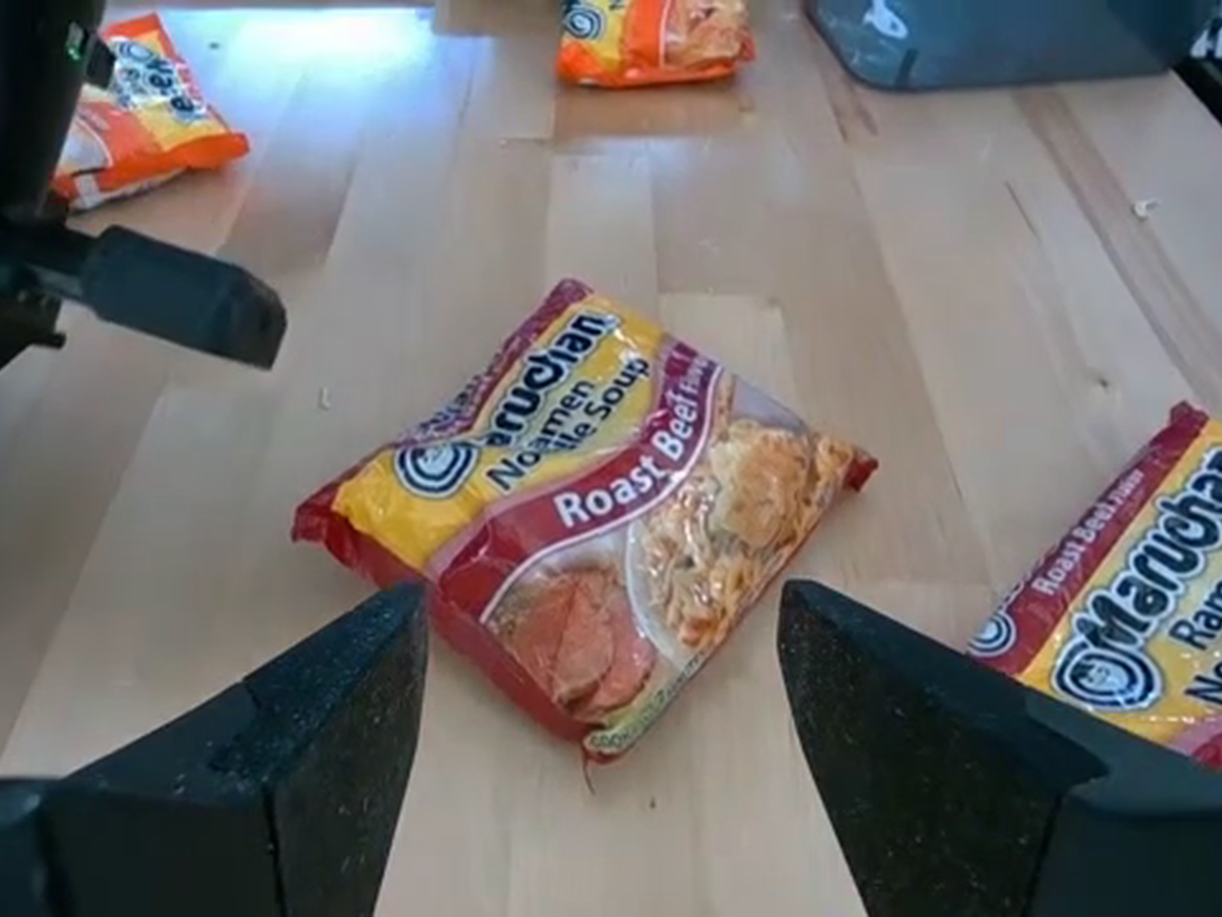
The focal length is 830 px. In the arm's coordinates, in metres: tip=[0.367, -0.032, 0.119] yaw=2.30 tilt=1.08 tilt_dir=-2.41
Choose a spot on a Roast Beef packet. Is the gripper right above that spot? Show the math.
Roast Beef packet: pixel (589, 518)
Spot straight below the gripper: (570, 884)
Error right in the picture ≈ 0.006 m
Error up in the picture ≈ 0.079 m
Picture right, in the arm's axes = (cos(yaw), sin(yaw)) = (cos(2.30), sin(2.30)) = (-0.666, 0.746)
Picture up, in the arm's axes = (-sin(yaw), cos(yaw)) = (-0.746, -0.666)
Move = error right * picture right + error up * picture up = 0.006 * (-0.666, 0.746) + 0.079 * (-0.746, -0.666) = (-0.063, -0.048) m
New position = tip + move = (0.367, -0.032) + (-0.063, -0.048) = (0.304, -0.080) m
Distance to move = sqrt((-0.063)^2 + (-0.048)^2) = 0.079 m
Lined up (within 0.02 m)? 0.079 >= 0.02, so no
